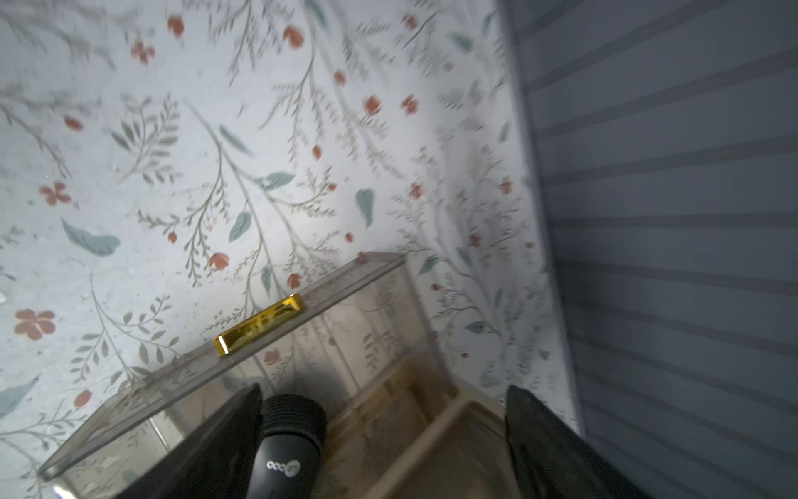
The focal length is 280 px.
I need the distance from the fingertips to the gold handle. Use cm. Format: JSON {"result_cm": 12.3}
